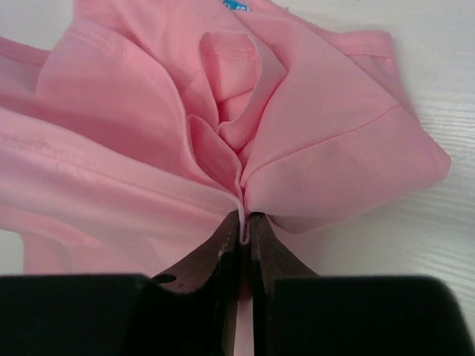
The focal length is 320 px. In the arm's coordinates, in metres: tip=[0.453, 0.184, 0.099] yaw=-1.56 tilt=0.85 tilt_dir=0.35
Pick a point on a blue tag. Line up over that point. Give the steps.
Blue tag: at (231, 4)
Spot straight below the gripper: (285, 197)
Gap right in the picture: about -0.032 m
Gap up in the picture: about 0.122 m
Picture right, in the arm's axes = (cos(yaw), sin(yaw)) = (cos(-1.56), sin(-1.56)) = (0.011, -1.000)
Picture up, in the arm's axes = (-sin(yaw), cos(yaw)) = (1.000, 0.011)
Move = gap right * picture right + gap up * picture up = -0.032 * (0.011, -1.000) + 0.122 * (1.000, 0.011) = (0.122, 0.033) m
Target = tip + move = (0.453, 0.184) + (0.122, 0.033) = (0.575, 0.217) m
Length of the move = sqrt(0.122^2 + 0.033^2) = 0.126 m
Lined up to begin with (within 0.02 m)? 0.126 >= 0.02, so no
